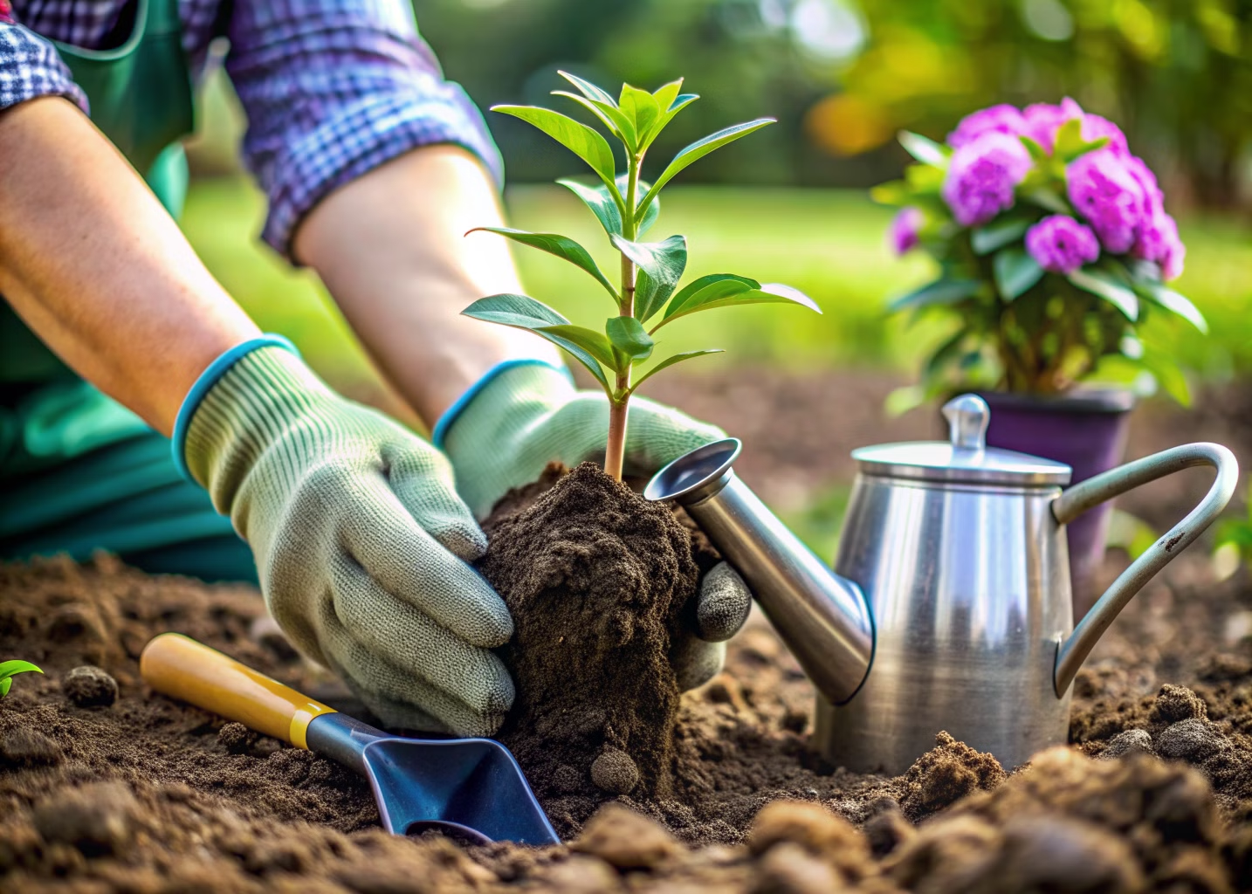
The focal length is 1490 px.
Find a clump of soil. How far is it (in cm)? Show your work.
Location: (590, 635)
Edges: (582, 464), (592, 808)
Span in the image = √((592 - 582)² + (808 - 464)²) = 344 px
Physical span ≈ 14.1 cm
Depth = focal length × physical span / span in the image = 1490 × 14.1 / 344 = 61.1 cm
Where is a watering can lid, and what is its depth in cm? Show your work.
Location: (963, 455)
Edges: (856, 450), (1070, 470)
Span in the image = √((1070 - 856)² + (470 - 450)²) = 215 px
Physical span ≈ 9.6 cm
Depth = focal length × physical span / span in the image = 1490 × 9.6 / 215 = 66.5 cm
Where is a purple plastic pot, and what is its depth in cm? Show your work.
Location: (1073, 446)
Edges: (1053, 398), (1098, 594)
Span in the image = √((1098 - 1053)² + (594 - 398)²) = 201 px
Physical span ≈ 11.4 cm
Depth = focal length × physical span / span in the image = 1490 × 11.4 / 201 = 84.5 cm
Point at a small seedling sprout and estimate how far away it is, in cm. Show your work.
Location: (625, 233)
Edges: (617, 477), (625, 86)
Span in the image = √((625 - 617)² + (477 - 86)²) = 391 px
Physical span ≈ 15.9 cm
Depth = focal length × physical span / span in the image = 1490 × 15.9 / 391 = 60.6 cm
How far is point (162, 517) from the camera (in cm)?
100.2
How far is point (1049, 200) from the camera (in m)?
0.866
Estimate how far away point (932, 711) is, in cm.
64.6
